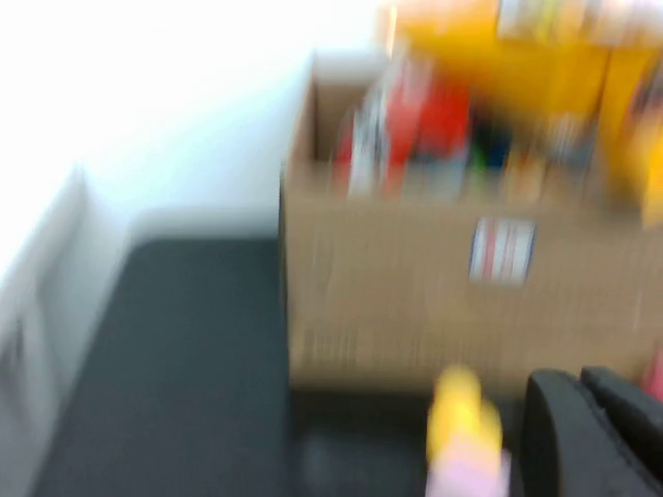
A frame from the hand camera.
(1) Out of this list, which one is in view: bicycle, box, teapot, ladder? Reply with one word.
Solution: Box
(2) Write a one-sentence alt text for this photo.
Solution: Blurry close view of a cardboard box packed with colorful items on a dark surface.
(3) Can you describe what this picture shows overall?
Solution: A blurry view shows an open brown cardboard box filled with colorful items, including red and yellow ones, on a dark surface. In front of it is a small yellow and pale pink object, and a dark gripper part shows at the lower right. The background on the left is pale and bright.
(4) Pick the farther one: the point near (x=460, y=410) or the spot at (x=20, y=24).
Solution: spot at (x=20, y=24)
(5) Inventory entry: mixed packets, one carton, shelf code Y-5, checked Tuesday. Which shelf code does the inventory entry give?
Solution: Shelf code Y-5
